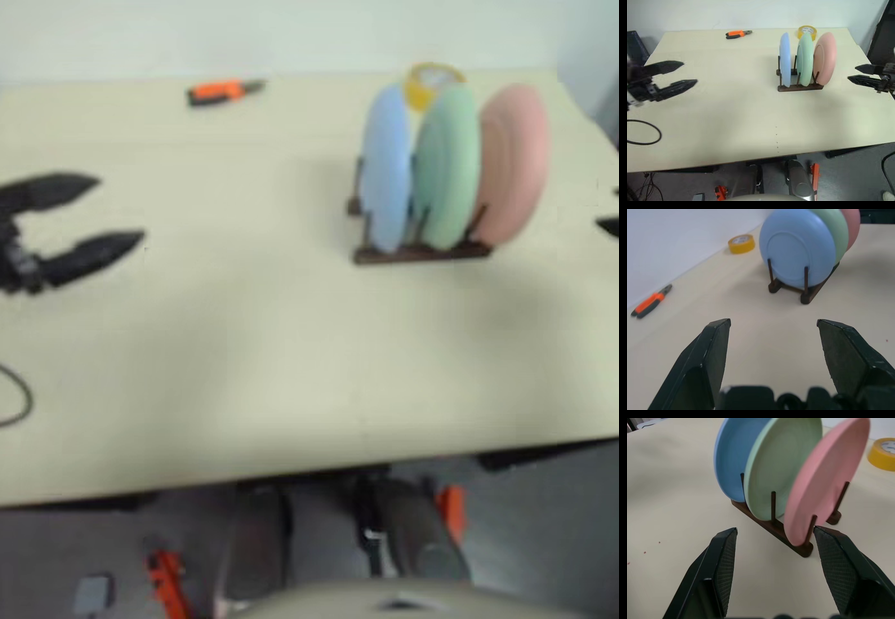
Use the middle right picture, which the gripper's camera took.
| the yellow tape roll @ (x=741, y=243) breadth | 9.8 centimetres. |
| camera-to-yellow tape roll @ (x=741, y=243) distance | 59.6 centimetres. |
